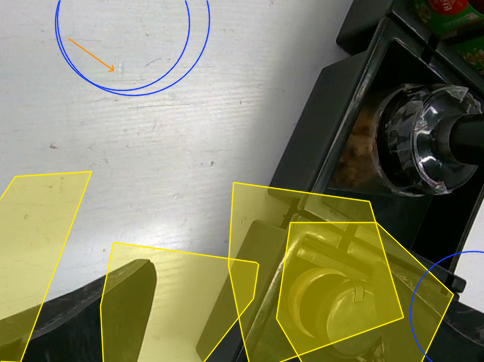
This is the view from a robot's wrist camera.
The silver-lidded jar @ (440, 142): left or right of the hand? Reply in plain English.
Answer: It's right for the silver-lidded jar @ (440, 142).
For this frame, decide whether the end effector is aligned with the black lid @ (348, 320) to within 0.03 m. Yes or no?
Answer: no
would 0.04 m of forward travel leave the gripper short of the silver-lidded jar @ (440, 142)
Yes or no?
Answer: yes
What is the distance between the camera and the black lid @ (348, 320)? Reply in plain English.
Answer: 0.206 m, roughly.
